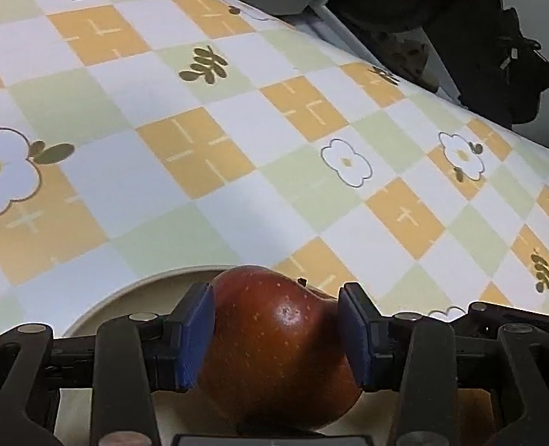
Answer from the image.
the depth at point <403, 30>? Use millimeters. Answer: Depth: 1345 mm.
For my depth test, please say which of point <91, 192> and point <45, 28> is the farther object. Answer: It would be point <45, 28>.
how far away is point <134, 3> from the camera in this shot
Use millimeters. Answer: It's about 339 mm away.
How much distance lies between point <91, 192> and point <80, 354>, point to point? Use millimeters. Answer: They're about 160 mm apart.
Estimate how far from the lens point <80, 354> is. Use millimeters. Answer: It's about 97 mm away.
